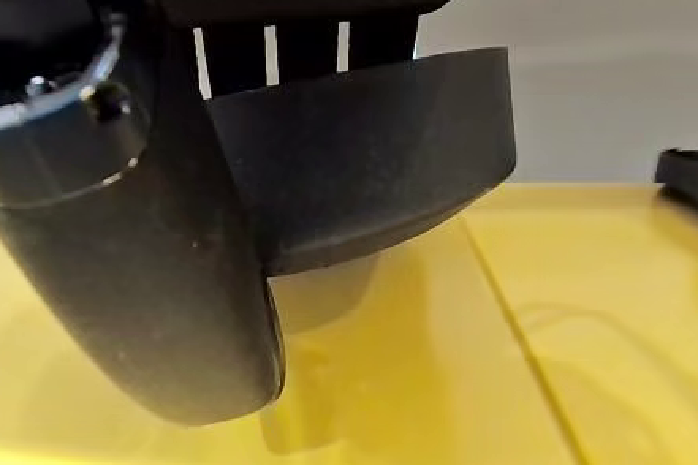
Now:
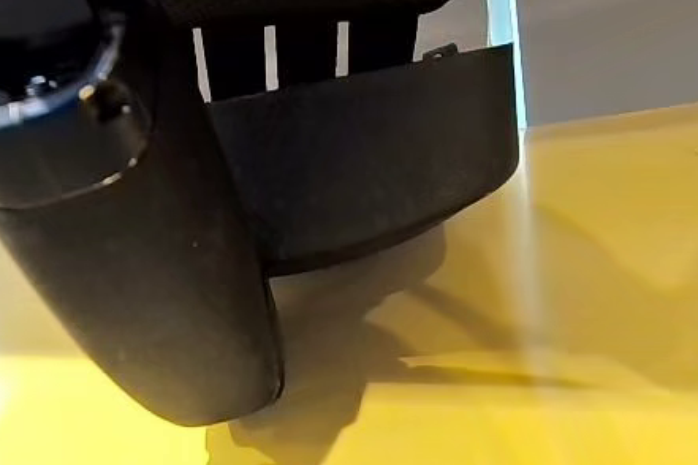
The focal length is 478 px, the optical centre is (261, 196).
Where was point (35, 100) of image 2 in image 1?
on the gripper
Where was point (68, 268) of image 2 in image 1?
on the gripper
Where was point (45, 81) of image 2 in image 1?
on the gripper
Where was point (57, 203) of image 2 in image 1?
on the gripper
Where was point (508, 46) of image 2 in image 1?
on the gripper
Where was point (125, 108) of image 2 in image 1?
on the gripper
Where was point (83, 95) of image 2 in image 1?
on the gripper
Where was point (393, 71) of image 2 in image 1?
on the gripper
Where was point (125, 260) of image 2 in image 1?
on the gripper
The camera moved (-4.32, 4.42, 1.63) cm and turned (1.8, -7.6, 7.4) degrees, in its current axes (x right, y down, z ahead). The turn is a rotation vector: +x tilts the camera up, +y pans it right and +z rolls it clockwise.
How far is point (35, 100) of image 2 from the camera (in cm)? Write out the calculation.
In image 1: it moves with the camera, so can't triangulate
Depth ≈ 5.2 cm
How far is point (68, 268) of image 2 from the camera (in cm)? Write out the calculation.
In image 1: it moves with the camera, so can't triangulate
Depth ≈ 6.1 cm
